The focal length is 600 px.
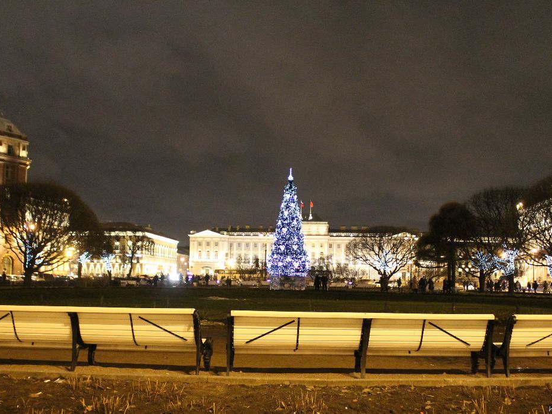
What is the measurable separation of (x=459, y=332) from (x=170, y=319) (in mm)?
4622

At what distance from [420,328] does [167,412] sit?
4.16 meters

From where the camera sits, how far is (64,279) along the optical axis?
243 feet

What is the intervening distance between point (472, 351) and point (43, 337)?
705cm

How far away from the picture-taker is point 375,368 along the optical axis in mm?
10464

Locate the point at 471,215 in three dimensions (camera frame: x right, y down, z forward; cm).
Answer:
(2043, 91, 6225)

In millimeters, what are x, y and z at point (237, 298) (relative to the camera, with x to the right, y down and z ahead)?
(-2427, 5728, 37152)

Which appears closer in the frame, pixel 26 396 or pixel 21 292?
pixel 26 396

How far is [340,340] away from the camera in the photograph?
939 centimetres

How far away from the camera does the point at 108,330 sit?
377 inches

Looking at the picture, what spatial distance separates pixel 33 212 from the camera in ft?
186

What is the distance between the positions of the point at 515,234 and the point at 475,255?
9.21m

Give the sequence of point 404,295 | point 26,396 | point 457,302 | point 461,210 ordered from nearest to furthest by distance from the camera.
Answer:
1. point 26,396
2. point 457,302
3. point 404,295
4. point 461,210

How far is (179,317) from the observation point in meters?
9.23

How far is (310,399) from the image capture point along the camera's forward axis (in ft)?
26.8

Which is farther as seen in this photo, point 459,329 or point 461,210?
point 461,210

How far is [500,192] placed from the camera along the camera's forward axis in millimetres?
60129

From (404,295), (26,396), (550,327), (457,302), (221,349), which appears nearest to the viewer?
(26,396)

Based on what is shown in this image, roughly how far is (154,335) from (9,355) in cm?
342

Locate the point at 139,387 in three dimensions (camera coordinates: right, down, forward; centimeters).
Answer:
(-199, 262, 865)

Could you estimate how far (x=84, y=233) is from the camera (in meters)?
61.0

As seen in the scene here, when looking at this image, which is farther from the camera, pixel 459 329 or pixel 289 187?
pixel 289 187

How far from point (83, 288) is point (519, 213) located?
41298mm
